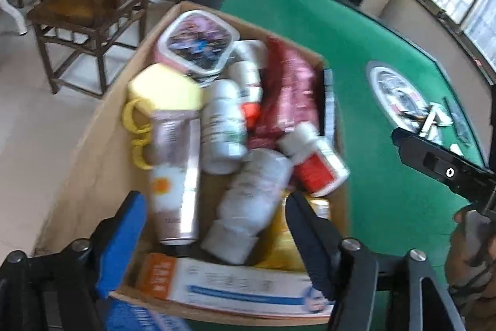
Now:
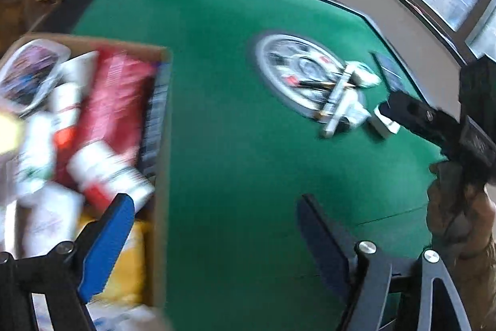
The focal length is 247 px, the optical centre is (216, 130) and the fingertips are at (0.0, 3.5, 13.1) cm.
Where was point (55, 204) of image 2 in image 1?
[276, 170]
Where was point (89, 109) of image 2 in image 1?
[274, 91]
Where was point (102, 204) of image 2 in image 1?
[322, 177]
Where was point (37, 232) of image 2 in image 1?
[256, 195]
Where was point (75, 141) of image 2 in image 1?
[264, 117]
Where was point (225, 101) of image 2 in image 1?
[356, 115]
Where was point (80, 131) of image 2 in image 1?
[273, 109]
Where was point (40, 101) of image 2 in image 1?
[221, 70]
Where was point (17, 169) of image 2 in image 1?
[213, 130]
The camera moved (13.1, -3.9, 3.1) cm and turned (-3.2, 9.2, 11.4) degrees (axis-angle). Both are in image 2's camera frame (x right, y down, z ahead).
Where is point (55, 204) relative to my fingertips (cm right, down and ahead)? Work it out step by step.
In image 1: (276, 170)
Lens distortion: too large to triangulate
Depth by eye: about 14.0 cm
Right of the camera: about -11.3 cm
Down from the camera: about 5.2 cm
Offset = (right, down, depth) - fingertips = (-11.3, 5.2, 14.0) - (0.0, 3.5, 13.1) = (-11.3, 1.7, 0.9) cm
Would the fingertips close on that exact spot? no
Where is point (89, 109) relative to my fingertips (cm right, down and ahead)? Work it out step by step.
In image 1: (274, 91)
Lens distortion: too large to triangulate
Depth by eye: about 20.2 cm
Right of the camera: about -11.5 cm
Down from the camera: about -1.9 cm
Offset = (right, down, depth) - fingertips = (-11.5, -1.9, 20.2) - (0.0, 3.5, 13.1) = (-11.5, -5.4, 7.1) cm
Would the fingertips close on that exact spot? no
